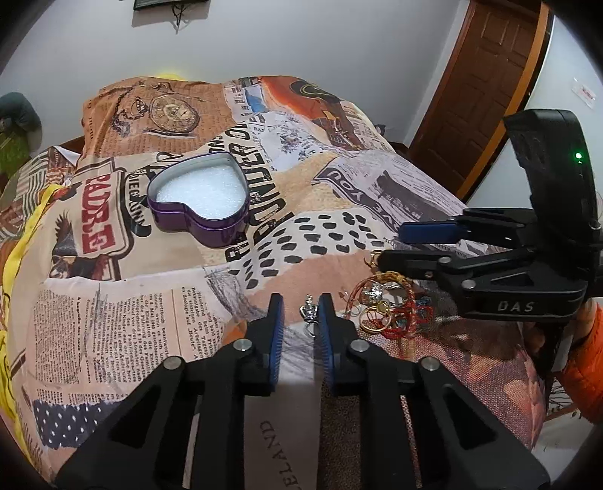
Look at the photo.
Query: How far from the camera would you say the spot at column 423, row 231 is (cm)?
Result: 17.5 centimetres
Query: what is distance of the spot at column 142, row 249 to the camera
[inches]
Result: 7.0 inches
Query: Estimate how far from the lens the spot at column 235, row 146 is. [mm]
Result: 293 millimetres
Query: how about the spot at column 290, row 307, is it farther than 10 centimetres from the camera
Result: yes
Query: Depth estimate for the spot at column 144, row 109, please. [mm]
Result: 348 millimetres
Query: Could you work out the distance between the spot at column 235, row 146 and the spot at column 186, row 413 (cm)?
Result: 31.2 centimetres
